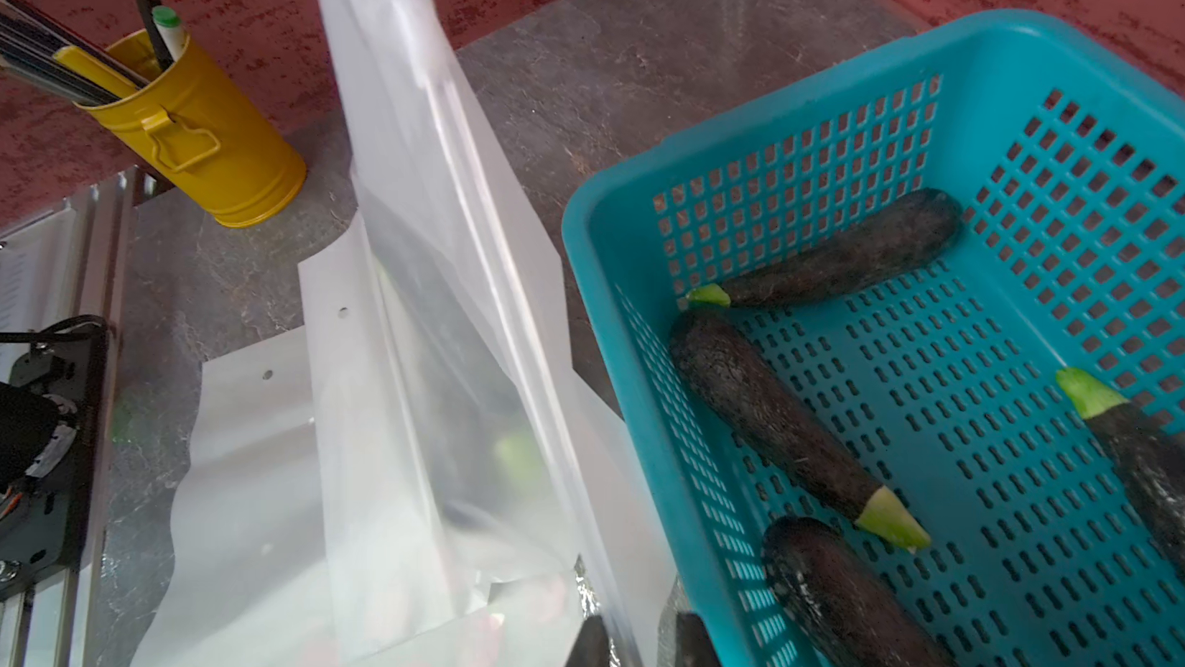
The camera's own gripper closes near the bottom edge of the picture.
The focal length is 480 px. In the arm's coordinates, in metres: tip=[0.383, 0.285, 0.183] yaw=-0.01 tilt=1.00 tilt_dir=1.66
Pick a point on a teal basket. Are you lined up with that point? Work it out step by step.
Teal basket: at (1142, 258)
Where the gripper would land if lowered vertically: (645, 646)
Offset right in the image: about 0.216 m
Offset up in the image: about 0.151 m
Image right, in the arm's axes = (cos(yaw), sin(yaw)) = (cos(-0.01), sin(-0.01)) = (1.000, -0.010)
Image up, in the arm's axes = (-sin(yaw), cos(yaw)) = (0.010, 1.000)
Move = offset right * image right + offset up * image up = 0.216 * (1.000, -0.010) + 0.151 * (0.010, 1.000) = (0.218, 0.149) m
Target = tip + move = (0.383, 0.285) + (0.218, 0.149) = (0.601, 0.434) m
Distance to move = sqrt(0.218^2 + 0.149^2) = 0.264 m
Lined up (within 0.02 m)? 0.264 >= 0.02, so no
